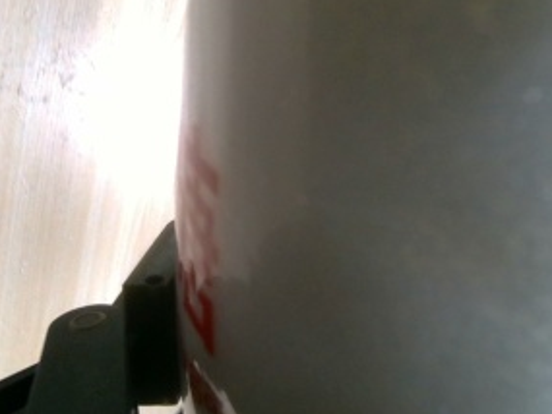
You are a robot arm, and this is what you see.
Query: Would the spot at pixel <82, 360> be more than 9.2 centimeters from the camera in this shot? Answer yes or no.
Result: no
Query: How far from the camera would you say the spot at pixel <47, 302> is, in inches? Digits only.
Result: 7.7
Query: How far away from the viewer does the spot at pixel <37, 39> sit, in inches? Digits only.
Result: 6.4
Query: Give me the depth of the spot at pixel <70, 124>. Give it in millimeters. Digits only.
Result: 191
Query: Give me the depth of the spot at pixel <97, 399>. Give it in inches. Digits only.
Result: 2.4
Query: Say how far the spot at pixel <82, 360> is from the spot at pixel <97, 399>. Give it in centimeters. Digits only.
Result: 0.9
